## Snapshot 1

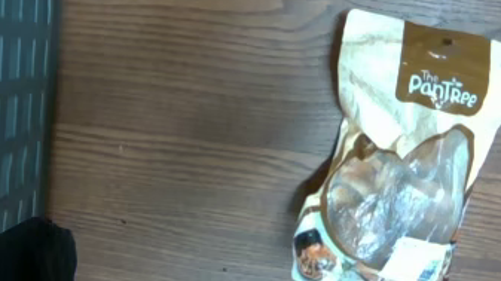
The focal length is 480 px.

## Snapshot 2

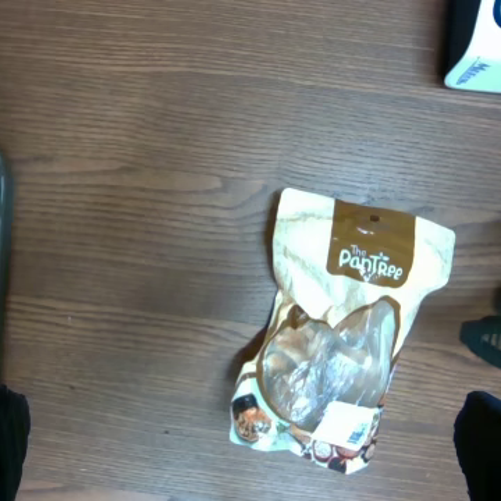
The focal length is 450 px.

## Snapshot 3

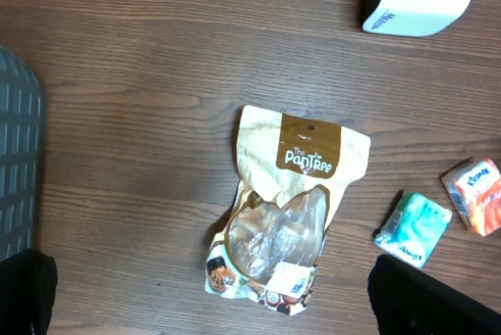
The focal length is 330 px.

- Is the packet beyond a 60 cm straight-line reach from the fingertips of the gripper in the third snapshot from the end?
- no
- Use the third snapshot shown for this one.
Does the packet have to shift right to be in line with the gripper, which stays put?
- no
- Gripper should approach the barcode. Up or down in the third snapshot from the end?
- down
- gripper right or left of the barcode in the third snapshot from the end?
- left
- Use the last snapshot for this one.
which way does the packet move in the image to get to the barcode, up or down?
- down
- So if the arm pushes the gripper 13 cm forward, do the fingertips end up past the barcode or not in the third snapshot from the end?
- no
